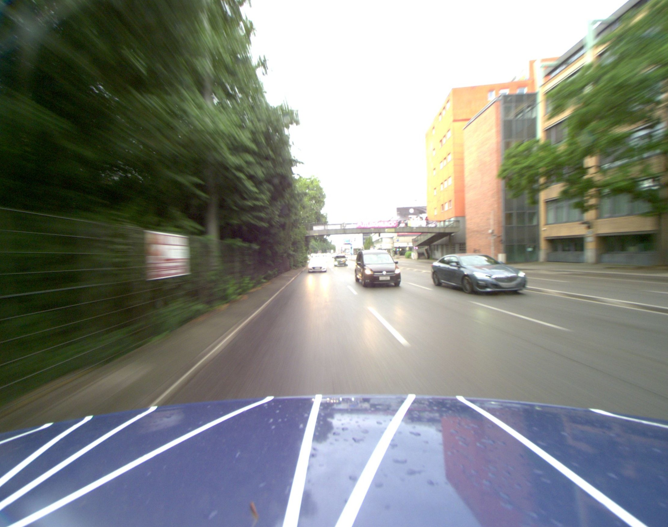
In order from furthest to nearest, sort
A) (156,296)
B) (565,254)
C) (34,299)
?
(565,254), (156,296), (34,299)

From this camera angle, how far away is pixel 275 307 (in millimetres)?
9054

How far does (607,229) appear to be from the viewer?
25.7 meters

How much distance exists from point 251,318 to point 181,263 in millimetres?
2198

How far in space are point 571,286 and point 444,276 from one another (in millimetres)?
5453

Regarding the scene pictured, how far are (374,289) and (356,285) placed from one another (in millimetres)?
1942

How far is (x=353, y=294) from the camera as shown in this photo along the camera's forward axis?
1156 centimetres

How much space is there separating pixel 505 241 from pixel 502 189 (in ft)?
19.5

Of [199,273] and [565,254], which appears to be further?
[565,254]

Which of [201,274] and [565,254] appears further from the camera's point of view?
[565,254]

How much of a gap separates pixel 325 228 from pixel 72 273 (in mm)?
37940

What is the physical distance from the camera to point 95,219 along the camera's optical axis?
4869 mm

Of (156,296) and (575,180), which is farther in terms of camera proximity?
(575,180)

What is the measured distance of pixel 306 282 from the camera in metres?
17.0

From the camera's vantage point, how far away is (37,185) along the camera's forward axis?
3.83 m

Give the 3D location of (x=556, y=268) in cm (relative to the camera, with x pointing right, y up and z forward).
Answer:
(1846, -41, 2403)

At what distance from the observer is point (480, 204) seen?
36.6 meters

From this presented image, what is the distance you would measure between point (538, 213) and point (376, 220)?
18762 millimetres

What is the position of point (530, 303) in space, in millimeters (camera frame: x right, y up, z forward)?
(5904, -1191, 8698)

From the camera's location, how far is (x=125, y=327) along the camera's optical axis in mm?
5702

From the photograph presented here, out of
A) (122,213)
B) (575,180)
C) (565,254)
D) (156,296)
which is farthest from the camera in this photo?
(565,254)

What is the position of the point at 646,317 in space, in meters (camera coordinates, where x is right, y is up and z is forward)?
(7.06, -1.23, 6.69)

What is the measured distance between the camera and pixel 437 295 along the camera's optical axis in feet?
35.1
